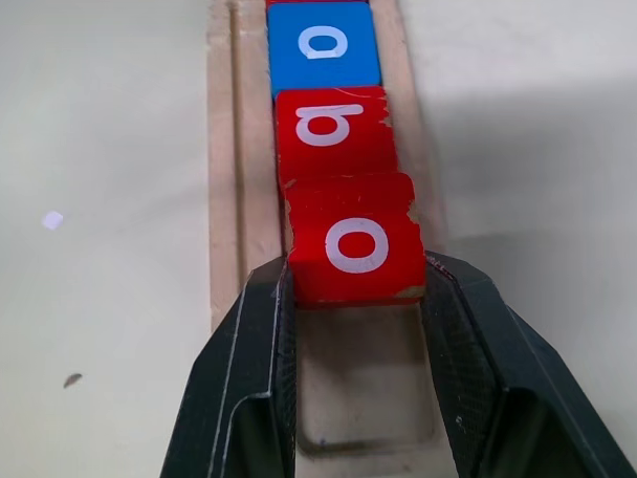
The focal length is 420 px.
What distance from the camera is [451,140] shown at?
0.121 meters

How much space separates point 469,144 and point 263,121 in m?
0.060

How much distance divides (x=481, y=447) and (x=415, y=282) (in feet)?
0.112

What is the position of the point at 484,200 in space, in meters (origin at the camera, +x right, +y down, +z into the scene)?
(0.046, -0.011, 0.115)

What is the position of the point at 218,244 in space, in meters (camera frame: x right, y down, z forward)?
(-0.026, 0.002, 0.108)

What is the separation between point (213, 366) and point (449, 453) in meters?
0.062

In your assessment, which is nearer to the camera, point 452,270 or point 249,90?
point 452,270

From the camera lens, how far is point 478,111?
0.124 meters

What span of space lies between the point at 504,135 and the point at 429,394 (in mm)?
76

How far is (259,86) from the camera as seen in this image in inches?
4.82

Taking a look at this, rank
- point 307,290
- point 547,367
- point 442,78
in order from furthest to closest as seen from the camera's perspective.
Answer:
1. point 442,78
2. point 307,290
3. point 547,367

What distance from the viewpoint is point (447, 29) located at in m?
0.133

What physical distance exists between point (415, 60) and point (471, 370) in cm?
10.0

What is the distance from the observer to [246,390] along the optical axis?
5.9 centimetres

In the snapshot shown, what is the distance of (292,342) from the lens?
0.266 feet

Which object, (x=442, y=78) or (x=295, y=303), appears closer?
(x=295, y=303)

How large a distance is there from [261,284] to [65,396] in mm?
66

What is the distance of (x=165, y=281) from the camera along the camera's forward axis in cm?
10.8

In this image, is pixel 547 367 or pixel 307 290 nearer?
pixel 547 367

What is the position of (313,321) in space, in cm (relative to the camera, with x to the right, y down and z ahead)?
(-0.1, 2.1, 10.3)

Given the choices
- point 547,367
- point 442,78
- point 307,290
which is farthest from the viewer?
point 442,78

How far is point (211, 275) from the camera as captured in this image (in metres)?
0.106

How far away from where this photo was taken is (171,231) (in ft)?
0.368
